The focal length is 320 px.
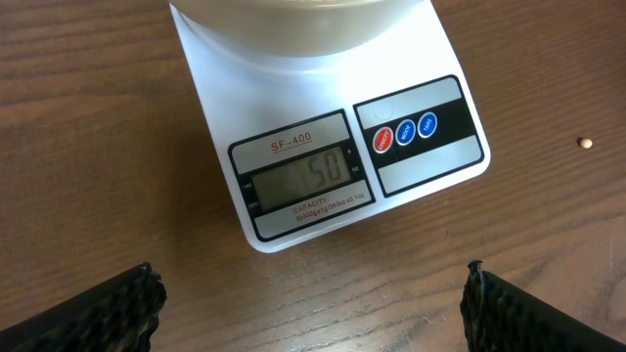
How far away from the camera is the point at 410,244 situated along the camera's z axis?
0.621ft

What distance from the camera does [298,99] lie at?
17.3 cm

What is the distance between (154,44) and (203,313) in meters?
0.163

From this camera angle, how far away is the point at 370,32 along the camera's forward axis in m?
0.160

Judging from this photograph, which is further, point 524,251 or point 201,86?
point 524,251

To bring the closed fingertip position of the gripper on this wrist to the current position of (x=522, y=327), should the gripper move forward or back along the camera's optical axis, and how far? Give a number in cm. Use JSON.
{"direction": "back", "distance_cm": 2.3}

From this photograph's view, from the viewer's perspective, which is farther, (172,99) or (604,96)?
(604,96)

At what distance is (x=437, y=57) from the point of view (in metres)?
0.185

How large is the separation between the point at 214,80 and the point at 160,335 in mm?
139

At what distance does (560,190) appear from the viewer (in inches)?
8.01

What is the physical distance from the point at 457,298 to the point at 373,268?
2.09 inches

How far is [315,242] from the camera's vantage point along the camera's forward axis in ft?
0.603

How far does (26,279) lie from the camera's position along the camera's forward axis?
0.167 meters

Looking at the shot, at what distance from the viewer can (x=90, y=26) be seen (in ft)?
0.638

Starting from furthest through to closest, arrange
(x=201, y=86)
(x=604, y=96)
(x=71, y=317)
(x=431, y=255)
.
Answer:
(x=604, y=96) > (x=431, y=255) > (x=201, y=86) > (x=71, y=317)

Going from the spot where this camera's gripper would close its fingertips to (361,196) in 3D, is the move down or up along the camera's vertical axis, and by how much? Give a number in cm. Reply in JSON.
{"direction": "up", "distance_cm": 2.3}

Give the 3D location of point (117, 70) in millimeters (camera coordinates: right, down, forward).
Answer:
(-120, -64, 191)

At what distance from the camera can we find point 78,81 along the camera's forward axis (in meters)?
0.188

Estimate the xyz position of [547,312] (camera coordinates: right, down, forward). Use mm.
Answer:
(50, 30, 68)

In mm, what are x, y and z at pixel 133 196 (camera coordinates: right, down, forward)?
(-103, 11, 179)

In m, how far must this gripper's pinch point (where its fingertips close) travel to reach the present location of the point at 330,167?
0.088

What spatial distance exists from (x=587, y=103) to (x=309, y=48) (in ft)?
0.662

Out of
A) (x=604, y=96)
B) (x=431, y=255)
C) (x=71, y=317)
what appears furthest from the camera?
(x=604, y=96)

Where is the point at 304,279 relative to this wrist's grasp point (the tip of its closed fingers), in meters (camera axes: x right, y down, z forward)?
(-0.005, 0.025, 0.085)

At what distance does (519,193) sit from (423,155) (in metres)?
0.075

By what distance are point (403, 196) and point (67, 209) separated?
188 millimetres

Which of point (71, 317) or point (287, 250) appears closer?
point (71, 317)
